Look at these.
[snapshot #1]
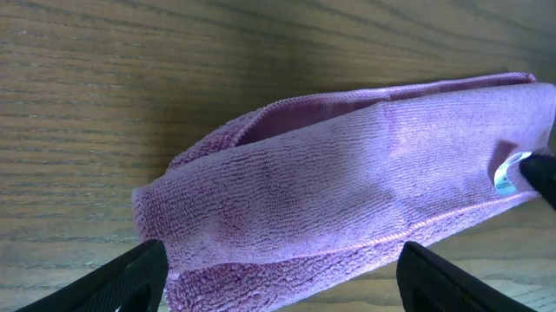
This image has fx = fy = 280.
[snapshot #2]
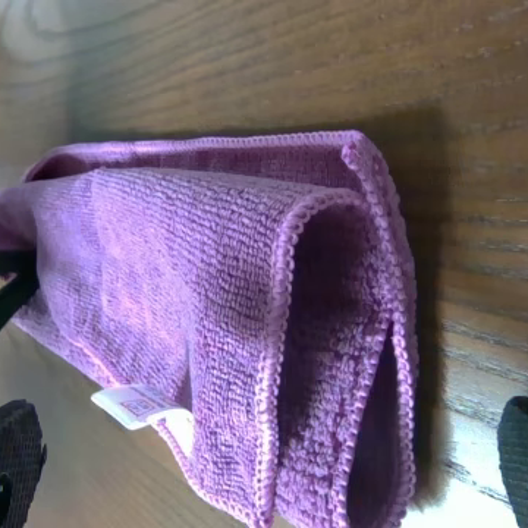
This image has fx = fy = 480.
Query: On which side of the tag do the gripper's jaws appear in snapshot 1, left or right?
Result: left
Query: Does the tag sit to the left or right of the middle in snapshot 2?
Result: left
